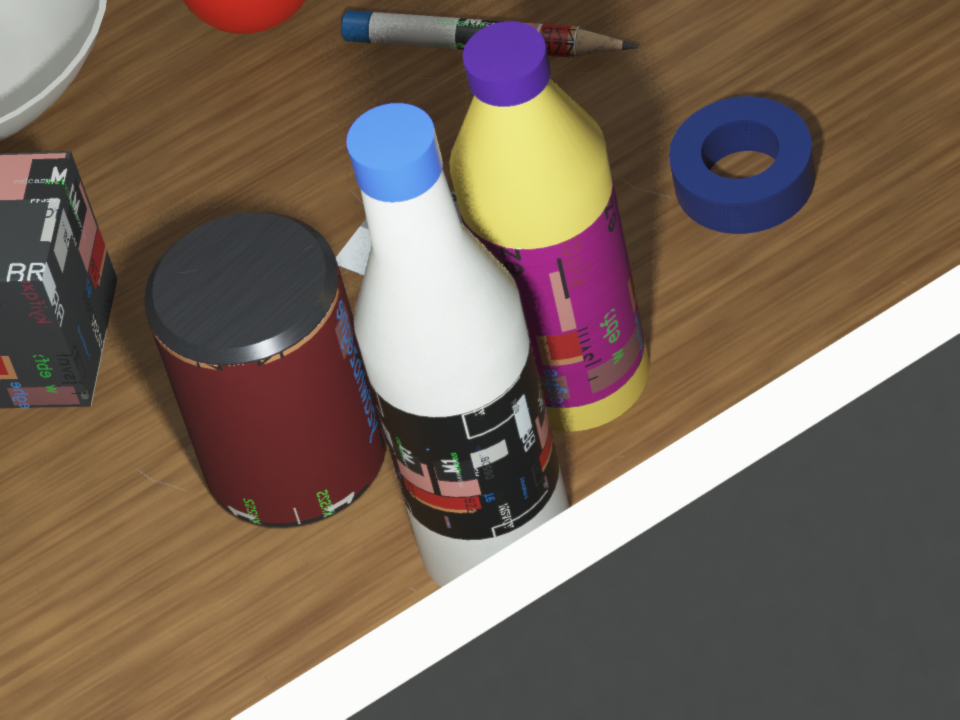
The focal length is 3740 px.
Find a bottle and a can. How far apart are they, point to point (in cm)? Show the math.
Bottle: pixel (447, 357), depth ≈ 130.9 cm
Can: pixel (266, 367), depth ≈ 137.7 cm
Gap across the image ≈ 6.7 cm
Depth gap = 137.7 − 130.9 = 6.8 cm
Straight-line distance = √(gap across the image² + depth gap²) = √(6.7² + 6.8²) = 9.5 cm
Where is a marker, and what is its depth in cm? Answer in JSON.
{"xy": [463, 30], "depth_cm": 159.3}
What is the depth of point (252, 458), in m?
1.42
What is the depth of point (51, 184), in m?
1.48
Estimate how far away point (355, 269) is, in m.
1.53
